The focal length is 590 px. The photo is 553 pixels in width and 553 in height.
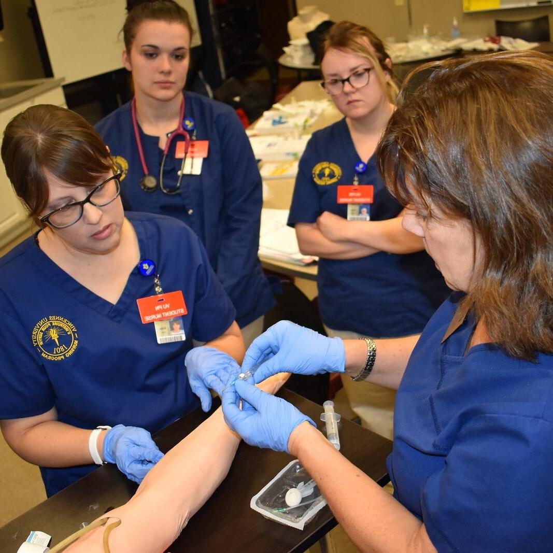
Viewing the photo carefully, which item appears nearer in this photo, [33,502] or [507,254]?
[507,254]

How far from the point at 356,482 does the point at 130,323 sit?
677 millimetres

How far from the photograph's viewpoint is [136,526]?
3.40 feet

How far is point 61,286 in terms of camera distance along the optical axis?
138cm

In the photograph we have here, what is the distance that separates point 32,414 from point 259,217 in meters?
1.07

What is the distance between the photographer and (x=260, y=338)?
4.33ft

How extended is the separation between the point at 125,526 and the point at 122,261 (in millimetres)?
638

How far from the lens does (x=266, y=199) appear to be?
9.18ft

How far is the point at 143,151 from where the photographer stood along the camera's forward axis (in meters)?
2.09

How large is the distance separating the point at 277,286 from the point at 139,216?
0.80 m

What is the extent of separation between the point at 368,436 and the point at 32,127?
95 cm

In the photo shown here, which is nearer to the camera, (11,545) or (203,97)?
(11,545)

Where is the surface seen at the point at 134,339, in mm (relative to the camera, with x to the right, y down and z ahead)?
(-330, 147, 1381)

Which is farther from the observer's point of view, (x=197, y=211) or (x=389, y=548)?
(x=197, y=211)

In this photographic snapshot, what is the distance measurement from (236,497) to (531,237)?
2.30ft

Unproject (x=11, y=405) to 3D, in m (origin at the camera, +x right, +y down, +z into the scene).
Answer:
(-0.59, 0.29, 1.33)

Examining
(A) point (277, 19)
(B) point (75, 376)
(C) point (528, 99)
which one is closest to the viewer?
(C) point (528, 99)

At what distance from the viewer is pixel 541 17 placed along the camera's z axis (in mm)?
5070

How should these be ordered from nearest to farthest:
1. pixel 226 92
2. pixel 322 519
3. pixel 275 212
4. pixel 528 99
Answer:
pixel 528 99, pixel 322 519, pixel 275 212, pixel 226 92

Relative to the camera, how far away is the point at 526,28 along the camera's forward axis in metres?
5.11

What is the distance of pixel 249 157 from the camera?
2.13m

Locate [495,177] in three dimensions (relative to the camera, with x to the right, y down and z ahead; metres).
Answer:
(0.28, -0.13, 0.77)

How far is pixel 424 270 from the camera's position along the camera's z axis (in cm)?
188
